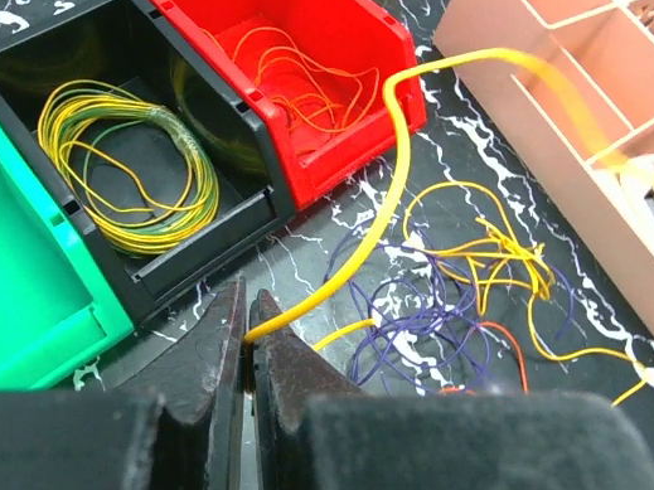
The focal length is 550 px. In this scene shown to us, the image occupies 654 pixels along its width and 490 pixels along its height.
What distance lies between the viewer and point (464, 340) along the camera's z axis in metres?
0.360

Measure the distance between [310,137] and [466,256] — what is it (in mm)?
137

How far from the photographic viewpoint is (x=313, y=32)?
0.406 metres

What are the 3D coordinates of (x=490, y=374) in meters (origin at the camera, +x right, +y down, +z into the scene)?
(0.100, 0.080, 0.354)

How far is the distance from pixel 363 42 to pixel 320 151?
3.54 inches

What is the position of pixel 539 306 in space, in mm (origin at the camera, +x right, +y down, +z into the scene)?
(139, 41, 380)

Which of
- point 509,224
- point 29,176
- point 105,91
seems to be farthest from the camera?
point 509,224

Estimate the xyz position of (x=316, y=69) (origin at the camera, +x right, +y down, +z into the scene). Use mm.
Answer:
(-9, -135, 421)

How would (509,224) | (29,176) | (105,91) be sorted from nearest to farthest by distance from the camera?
1. (29,176)
2. (105,91)
3. (509,224)

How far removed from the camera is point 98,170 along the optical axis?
358 millimetres

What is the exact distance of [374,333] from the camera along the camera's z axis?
35.1cm

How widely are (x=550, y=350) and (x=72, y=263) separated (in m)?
0.295

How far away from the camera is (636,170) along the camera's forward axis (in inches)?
15.26

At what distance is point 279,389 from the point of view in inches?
3.19

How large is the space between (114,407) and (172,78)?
13.71 inches

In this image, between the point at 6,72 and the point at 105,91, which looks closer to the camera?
the point at 6,72

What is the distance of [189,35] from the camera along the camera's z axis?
32.1 cm

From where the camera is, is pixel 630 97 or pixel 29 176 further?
pixel 630 97

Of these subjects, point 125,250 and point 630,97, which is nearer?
point 125,250

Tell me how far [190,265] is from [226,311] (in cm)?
19.6

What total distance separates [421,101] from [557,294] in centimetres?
15.9

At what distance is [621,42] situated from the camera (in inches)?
15.44

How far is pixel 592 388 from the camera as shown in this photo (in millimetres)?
363
